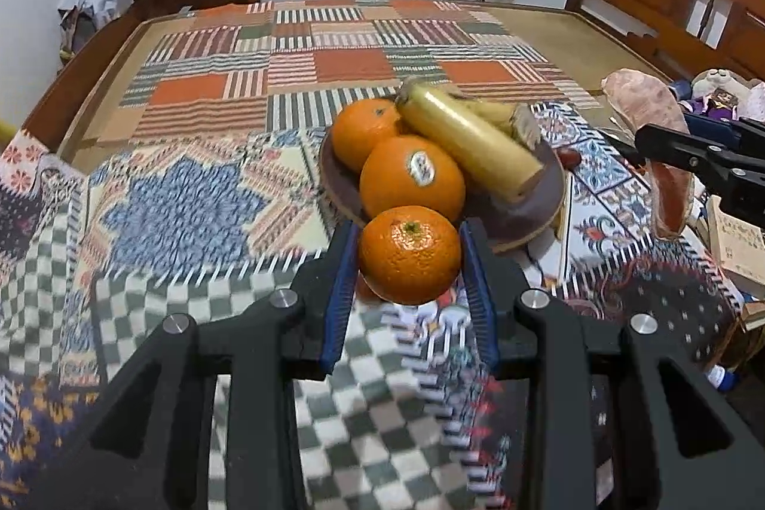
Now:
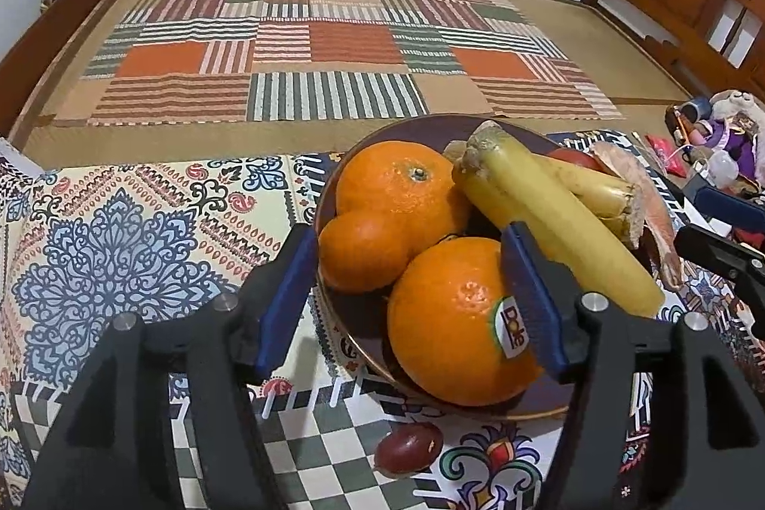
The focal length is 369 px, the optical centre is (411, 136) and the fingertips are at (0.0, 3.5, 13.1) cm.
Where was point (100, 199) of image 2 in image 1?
[170, 162]
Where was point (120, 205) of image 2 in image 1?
[185, 163]
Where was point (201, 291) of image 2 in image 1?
[245, 203]
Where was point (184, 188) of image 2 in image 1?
[231, 150]
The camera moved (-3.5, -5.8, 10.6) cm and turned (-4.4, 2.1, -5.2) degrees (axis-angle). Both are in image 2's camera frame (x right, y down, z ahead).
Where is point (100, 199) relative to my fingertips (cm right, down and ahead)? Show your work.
Same point in image 1: (170, 162)
Lens distortion: too large to triangulate
Depth ≈ 16.6 cm
Right of the camera ≈ -19.4 cm
Down from the camera ≈ 4.0 cm
From the fingertips = (right, down, depth) − fingertips = (-19.4, 4.0, 16.6) − (0.0, 3.5, 13.1) = (-19.4, 0.5, 3.5) cm
If I closed now, would that point be between the fingertips? no
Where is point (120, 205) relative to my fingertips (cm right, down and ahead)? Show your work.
Same point in image 1: (185, 163)
Lens distortion: too large to triangulate
Depth ≈ 16.8 cm
Right of the camera ≈ -17.6 cm
Down from the camera ≈ 4.2 cm
From the fingertips = (right, down, depth) − fingertips = (-17.6, 4.2, 16.8) − (0.0, 3.5, 13.1) = (-17.6, 0.7, 3.7) cm
If I closed now, would that point be between the fingertips? no
